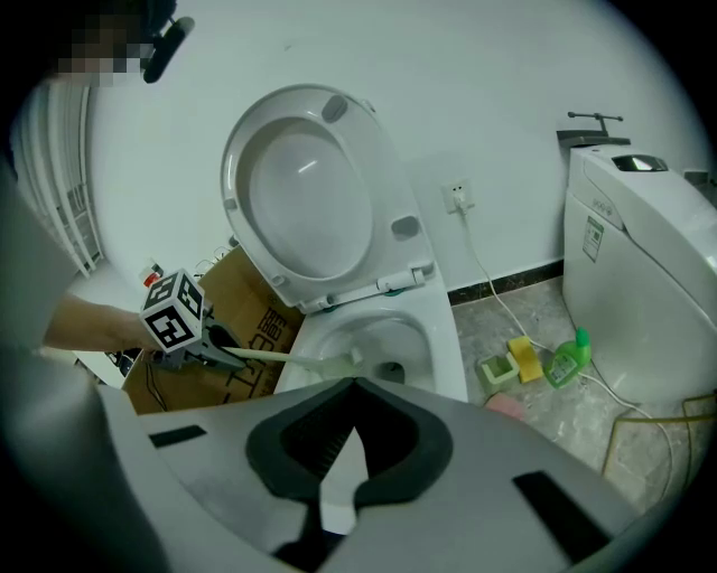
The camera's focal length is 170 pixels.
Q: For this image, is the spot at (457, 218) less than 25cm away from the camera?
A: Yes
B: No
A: B
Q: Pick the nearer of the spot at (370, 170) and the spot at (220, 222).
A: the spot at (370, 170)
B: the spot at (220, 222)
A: A
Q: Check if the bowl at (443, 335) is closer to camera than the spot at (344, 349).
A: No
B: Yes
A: B
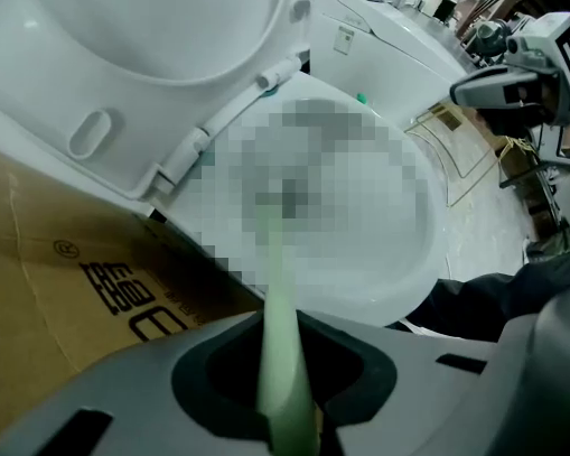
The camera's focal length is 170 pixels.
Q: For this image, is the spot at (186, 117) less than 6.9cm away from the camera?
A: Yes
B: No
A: B
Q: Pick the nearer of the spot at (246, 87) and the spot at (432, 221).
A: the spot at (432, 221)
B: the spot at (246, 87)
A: B
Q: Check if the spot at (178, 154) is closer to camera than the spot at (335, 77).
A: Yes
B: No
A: A
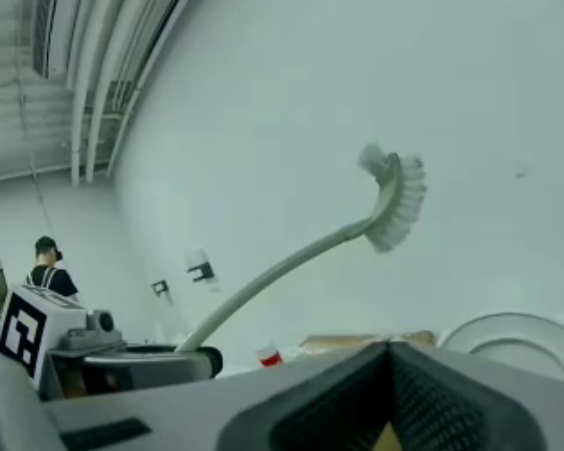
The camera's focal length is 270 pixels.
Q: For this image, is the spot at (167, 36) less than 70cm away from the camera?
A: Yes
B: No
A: B
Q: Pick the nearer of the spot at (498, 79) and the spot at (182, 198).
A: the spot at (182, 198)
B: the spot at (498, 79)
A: B
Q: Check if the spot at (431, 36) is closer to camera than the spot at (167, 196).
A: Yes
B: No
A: A
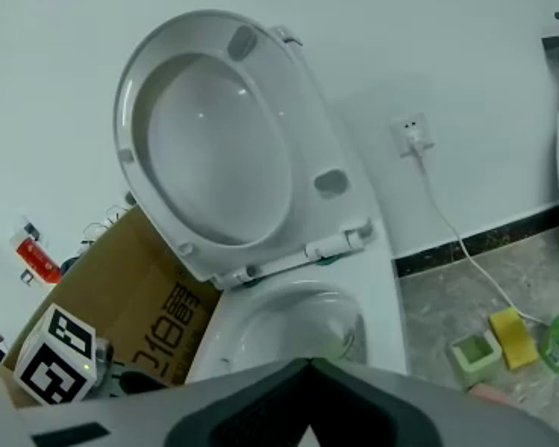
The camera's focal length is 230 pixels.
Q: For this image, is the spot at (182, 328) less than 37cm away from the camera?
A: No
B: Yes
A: A
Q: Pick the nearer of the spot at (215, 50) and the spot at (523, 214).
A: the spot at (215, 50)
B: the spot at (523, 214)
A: A
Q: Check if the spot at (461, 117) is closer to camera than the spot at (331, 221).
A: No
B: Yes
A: A
